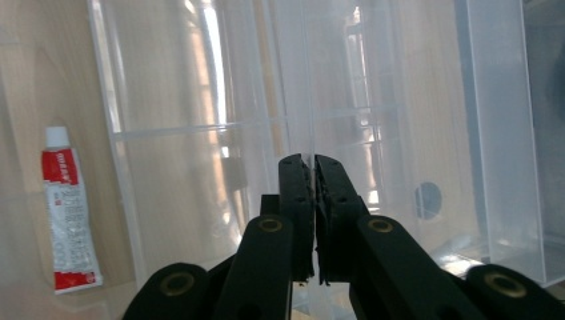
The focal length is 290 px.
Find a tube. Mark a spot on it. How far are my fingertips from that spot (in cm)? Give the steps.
Where the fingertips would meet: pixel (304, 176), depth ≈ 11.2 cm
Tube: pixel (65, 214), depth ≈ 22.9 cm
Ahead = object depth - fingertip depth = 22.9 - 11.2 = 11.7 cm
Right of the fingertips ≈ -18.1 cm
Down from the fingertips ≈ 3.7 cm
Distance = sqrt(ahead^2 + right^2 + down^2) = sqrt(11.7^2 + (-18.1)^2 + 3.7^2) = 21.9 cm
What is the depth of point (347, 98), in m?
0.33
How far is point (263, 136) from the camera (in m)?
0.29
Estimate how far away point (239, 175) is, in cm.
28.9
